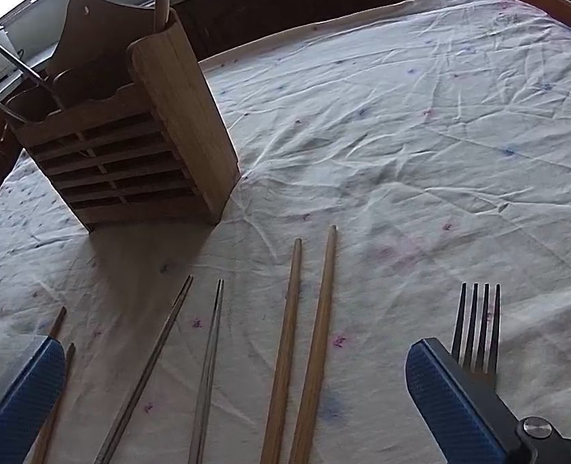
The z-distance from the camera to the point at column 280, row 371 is 7.8 in.
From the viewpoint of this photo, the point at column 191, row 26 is 47.1 in away.
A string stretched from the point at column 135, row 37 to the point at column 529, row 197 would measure 11.3 in.
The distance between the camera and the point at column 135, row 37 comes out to 10.5 in.
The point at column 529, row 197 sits 8.7 in from the camera.
